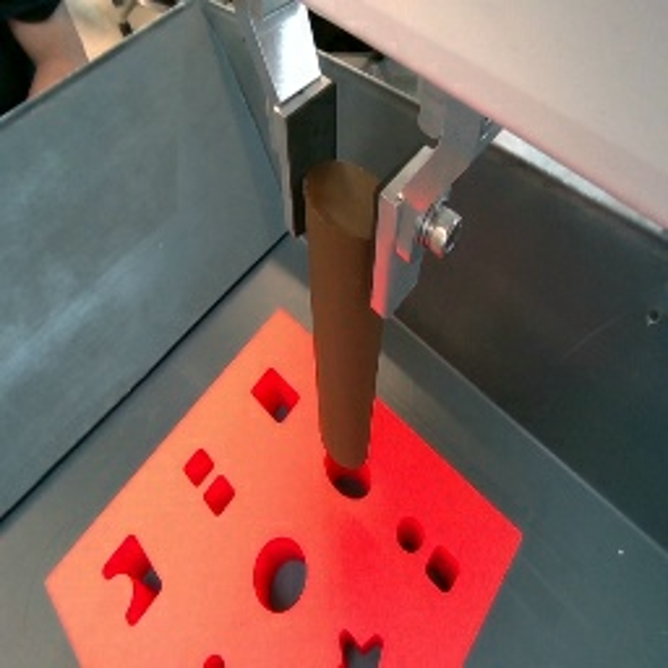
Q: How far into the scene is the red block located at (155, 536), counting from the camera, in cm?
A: about 28.1 centimetres
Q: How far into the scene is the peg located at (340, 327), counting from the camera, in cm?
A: about 15.9 centimetres
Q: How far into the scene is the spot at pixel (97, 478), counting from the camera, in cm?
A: about 35.7 centimetres
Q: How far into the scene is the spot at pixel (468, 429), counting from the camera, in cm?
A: about 34.5 centimetres
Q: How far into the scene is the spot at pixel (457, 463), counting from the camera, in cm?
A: about 33.3 centimetres
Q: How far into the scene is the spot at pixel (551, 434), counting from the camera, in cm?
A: about 32.4 centimetres
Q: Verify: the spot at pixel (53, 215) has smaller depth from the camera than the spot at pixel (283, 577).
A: nope
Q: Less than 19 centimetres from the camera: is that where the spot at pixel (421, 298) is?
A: nope
